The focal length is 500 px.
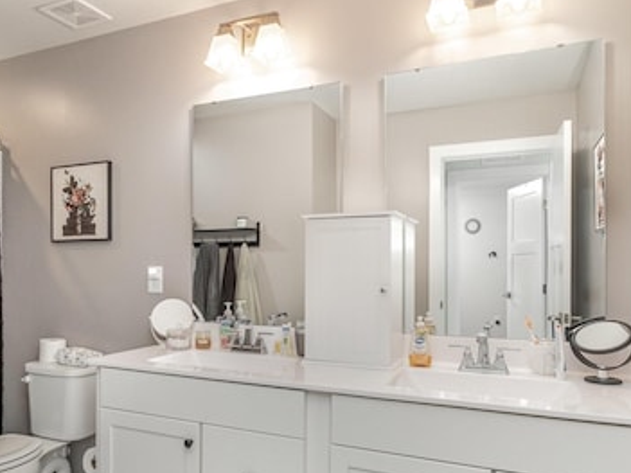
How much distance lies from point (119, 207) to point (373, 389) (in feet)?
5.55

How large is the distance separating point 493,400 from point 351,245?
0.76 meters

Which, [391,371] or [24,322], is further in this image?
[24,322]

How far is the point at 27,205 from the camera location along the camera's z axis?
2.76 meters

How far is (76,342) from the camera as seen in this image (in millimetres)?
2584

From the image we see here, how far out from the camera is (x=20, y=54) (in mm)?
2804

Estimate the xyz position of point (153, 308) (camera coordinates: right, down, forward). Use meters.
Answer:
(-0.80, 0.36, 2.40)

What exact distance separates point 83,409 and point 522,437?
199 cm

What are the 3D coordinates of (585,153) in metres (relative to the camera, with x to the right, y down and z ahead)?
(0.92, -0.27, 1.84)

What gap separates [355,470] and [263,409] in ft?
1.12

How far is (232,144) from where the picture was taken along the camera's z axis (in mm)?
2297

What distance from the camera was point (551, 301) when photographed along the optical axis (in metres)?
1.83

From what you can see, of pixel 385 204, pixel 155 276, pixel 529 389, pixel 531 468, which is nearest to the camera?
pixel 531 468

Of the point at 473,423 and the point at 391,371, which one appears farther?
the point at 391,371

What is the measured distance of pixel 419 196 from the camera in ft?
6.58

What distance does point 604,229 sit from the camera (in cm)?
176

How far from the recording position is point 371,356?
1.83 m

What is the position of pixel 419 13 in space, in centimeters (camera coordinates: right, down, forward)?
(39, -83, 202)

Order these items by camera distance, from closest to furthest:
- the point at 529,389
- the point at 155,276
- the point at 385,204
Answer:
the point at 529,389 < the point at 385,204 < the point at 155,276

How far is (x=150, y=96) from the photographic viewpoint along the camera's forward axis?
2485 mm

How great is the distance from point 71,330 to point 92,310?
0.19 meters

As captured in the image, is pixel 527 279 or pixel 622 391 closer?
pixel 622 391

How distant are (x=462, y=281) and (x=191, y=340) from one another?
47.2 inches
